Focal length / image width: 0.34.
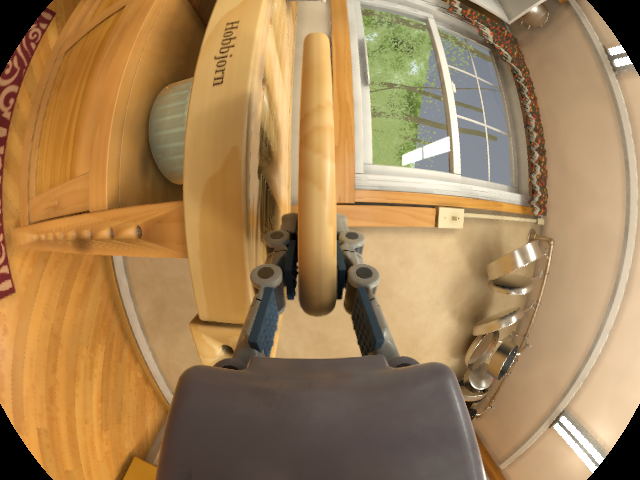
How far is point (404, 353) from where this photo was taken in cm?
80.0

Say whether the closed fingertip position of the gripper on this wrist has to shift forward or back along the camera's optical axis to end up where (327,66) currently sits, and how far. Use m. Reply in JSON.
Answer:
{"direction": "back", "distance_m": 0.042}

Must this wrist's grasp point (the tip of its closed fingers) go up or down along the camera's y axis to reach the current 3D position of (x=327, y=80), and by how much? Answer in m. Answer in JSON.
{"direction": "up", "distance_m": 0.089}

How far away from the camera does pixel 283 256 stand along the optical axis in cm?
10.8

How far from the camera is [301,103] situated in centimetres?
9.9

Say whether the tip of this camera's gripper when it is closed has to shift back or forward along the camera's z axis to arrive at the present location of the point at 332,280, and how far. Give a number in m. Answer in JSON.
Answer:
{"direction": "back", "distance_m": 0.045}

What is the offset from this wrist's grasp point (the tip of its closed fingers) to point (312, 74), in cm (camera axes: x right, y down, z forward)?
(0.0, -9.2, -4.4)

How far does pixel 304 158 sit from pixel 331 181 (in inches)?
0.66

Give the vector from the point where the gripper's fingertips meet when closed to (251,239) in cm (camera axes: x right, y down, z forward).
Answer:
(-5.7, -0.1, 4.7)

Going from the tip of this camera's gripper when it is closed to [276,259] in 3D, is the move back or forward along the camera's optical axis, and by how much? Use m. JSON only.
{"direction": "back", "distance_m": 0.034}

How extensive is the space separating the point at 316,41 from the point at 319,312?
0.519 feet

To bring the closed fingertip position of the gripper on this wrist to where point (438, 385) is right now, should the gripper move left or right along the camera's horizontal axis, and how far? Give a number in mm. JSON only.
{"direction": "right", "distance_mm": 33}

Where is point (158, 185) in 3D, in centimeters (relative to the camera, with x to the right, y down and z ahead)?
(-27.3, -9.2, 28.7)

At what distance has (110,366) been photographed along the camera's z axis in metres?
0.529

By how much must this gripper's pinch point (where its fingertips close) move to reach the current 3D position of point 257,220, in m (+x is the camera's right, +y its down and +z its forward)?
(-0.059, -0.020, 0.070)

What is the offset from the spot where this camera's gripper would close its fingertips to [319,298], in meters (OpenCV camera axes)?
(0.004, 0.025, -0.048)

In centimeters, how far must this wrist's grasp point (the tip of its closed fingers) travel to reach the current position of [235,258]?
7.9

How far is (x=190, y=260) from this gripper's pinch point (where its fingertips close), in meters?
0.121

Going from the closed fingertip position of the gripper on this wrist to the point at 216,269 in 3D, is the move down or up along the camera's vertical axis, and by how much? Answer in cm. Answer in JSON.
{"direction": "down", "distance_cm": 2.6}

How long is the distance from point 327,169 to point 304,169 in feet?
0.034
